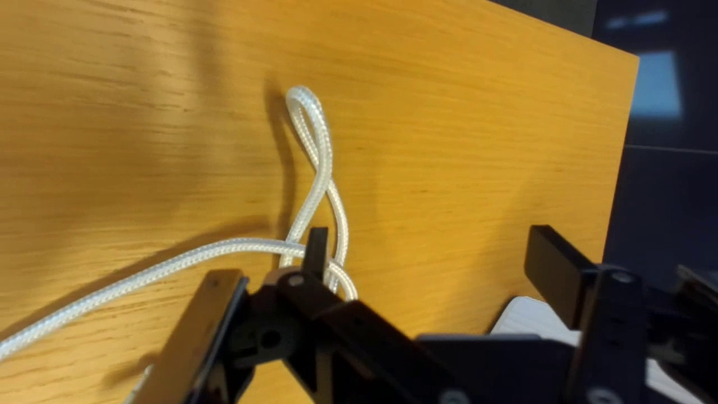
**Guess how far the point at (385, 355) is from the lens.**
80 millimeters from the camera.

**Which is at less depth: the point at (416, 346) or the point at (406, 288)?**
The nearer one is the point at (416, 346).

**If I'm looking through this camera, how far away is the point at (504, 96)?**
About 269 millimeters from the camera.

